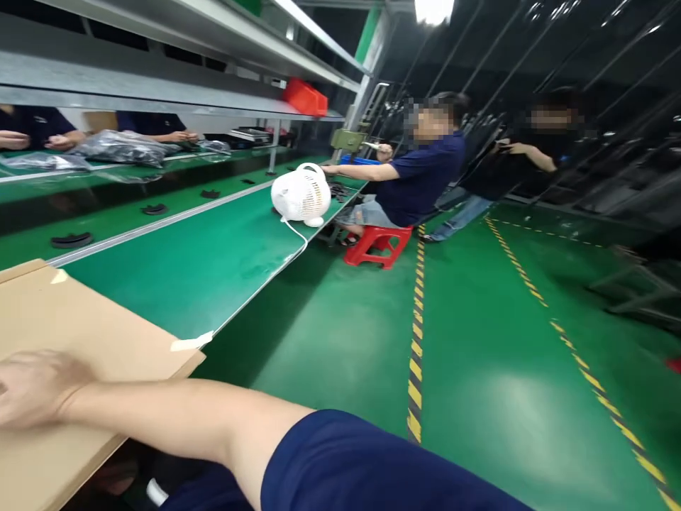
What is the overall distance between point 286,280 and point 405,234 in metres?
0.98

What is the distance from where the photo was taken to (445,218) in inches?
100.85

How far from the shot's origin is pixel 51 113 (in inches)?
30.23

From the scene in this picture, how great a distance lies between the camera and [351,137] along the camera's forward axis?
1.33 metres

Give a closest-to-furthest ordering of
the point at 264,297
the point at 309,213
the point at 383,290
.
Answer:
the point at 309,213
the point at 264,297
the point at 383,290

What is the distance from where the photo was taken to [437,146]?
1.25 metres

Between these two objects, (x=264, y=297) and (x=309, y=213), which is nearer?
(x=309, y=213)

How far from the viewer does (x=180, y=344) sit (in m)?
0.33

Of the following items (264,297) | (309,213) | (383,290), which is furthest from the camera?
(383,290)

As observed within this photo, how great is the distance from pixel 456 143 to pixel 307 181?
0.94 m

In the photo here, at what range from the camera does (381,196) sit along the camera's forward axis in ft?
5.10

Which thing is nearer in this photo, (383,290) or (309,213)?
(309,213)

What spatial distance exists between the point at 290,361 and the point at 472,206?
2.26m

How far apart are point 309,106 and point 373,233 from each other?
1.08 m

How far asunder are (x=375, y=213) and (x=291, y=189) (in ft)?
3.09

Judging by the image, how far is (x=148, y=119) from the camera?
1.21 m

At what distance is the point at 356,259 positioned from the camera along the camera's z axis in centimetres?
181.5

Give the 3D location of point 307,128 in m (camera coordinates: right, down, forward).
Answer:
(-0.732, -3.575, 4.683)

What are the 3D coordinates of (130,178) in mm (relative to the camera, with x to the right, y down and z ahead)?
(-1069, -527, 920)

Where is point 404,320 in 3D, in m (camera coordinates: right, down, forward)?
(0.383, 0.555, 1.562)

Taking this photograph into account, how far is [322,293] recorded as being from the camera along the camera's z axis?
1.41m

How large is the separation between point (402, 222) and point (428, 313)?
2.873 ft
